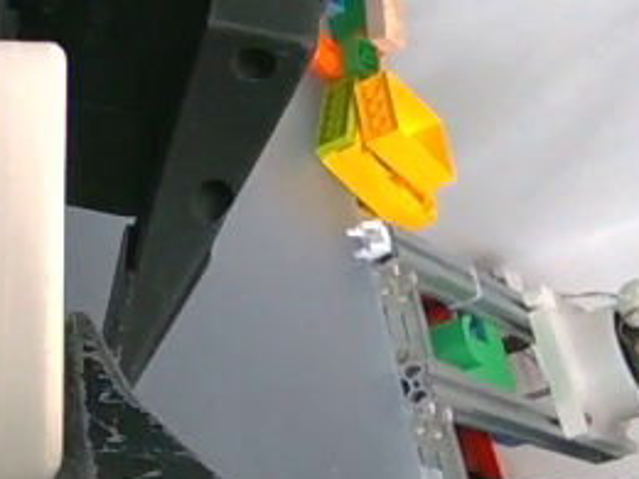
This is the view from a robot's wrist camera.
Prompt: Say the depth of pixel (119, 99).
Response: It's roughly 22.4 cm from the lens.

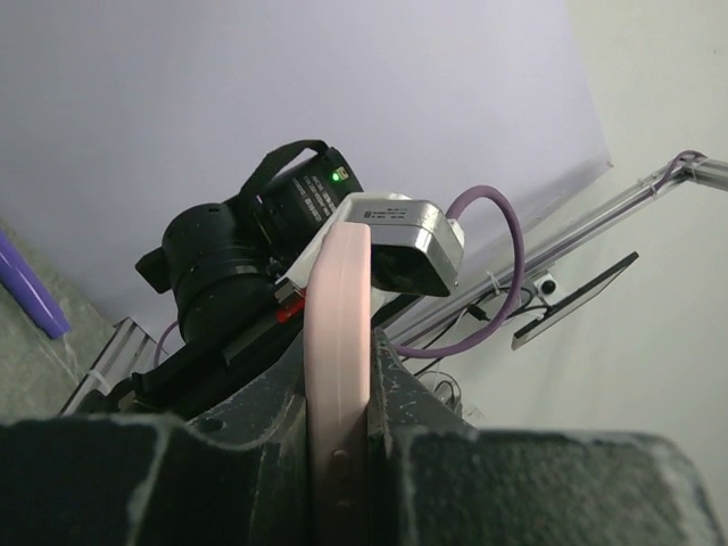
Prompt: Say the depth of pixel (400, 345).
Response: It's roughly 84.3 cm from the lens.

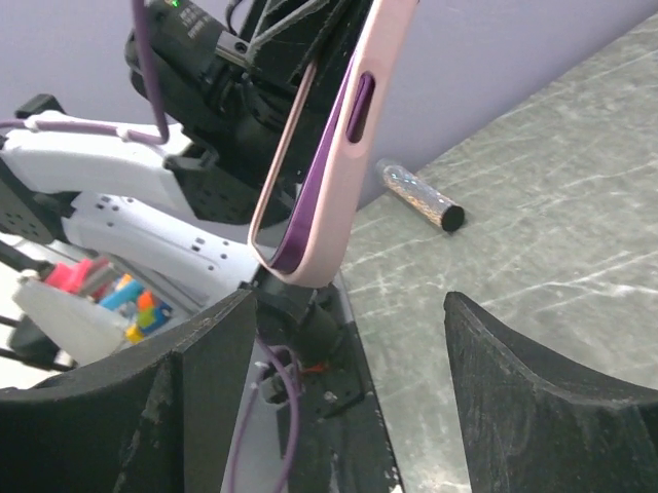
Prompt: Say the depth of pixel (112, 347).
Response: It's roughly 94.1 cm from the lens.

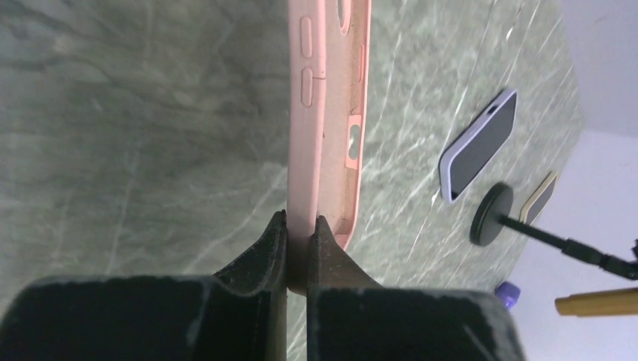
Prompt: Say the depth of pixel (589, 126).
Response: It's roughly 77.9 cm from the lens.

